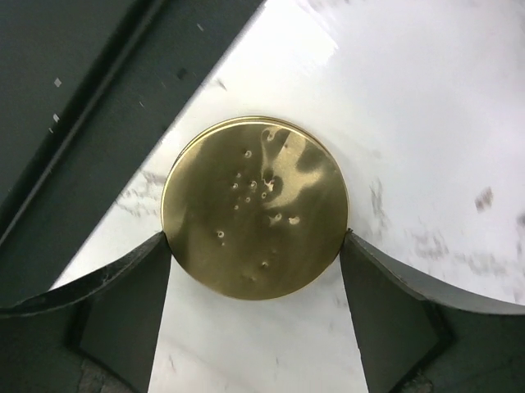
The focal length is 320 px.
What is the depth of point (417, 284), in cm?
8.6
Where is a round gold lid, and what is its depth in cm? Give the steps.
Position in the image: (254, 214)
Edges: (162, 208), (347, 208)
Apparent size = 347 - 162 = 185 px
Actual size ≈ 7.9 cm
Distance from the camera = focal length × actual size / apparent size = 320 × 7.9 / 185 = 13.7 cm
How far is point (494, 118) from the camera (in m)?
0.15
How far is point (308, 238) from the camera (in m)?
0.14
